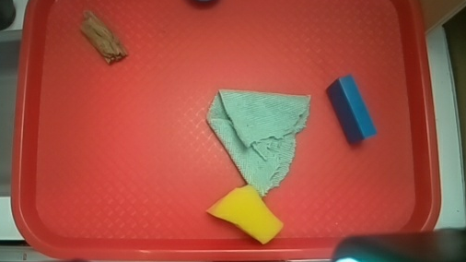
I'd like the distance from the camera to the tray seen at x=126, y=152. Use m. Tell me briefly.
The tray seen at x=126, y=152 sits about 0.290 m away.
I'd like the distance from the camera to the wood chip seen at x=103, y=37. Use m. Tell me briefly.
The wood chip seen at x=103, y=37 sits about 0.291 m away.
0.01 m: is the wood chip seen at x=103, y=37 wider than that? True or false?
True
